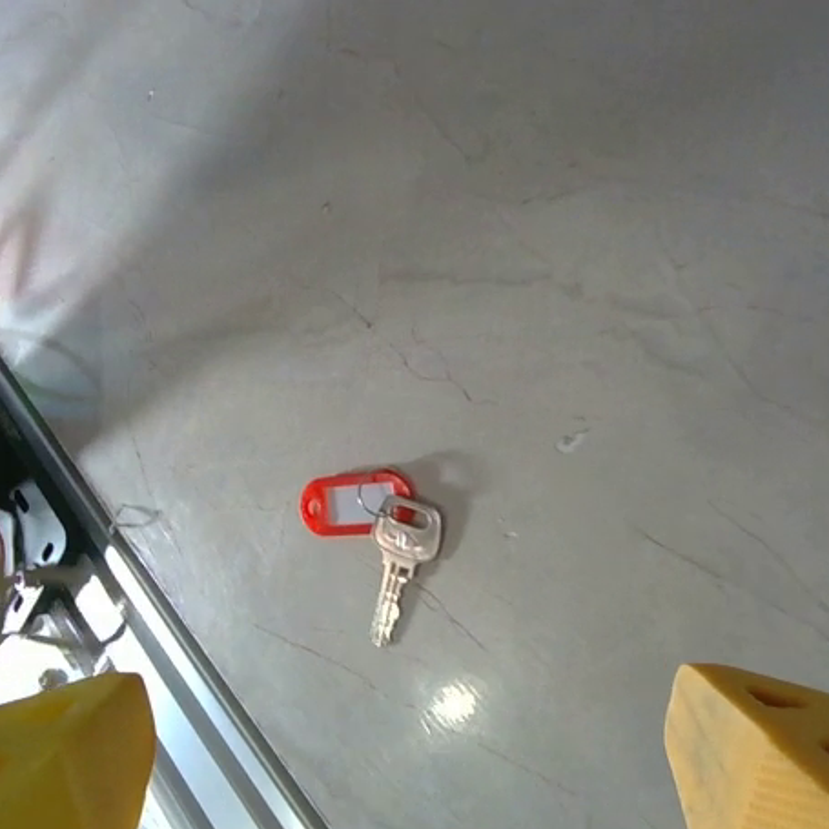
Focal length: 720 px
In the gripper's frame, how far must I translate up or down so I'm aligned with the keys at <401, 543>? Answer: 7.0cm down
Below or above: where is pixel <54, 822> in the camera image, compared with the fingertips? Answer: below
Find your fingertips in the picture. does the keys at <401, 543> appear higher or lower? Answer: higher
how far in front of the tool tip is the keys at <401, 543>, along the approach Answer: 14.1cm
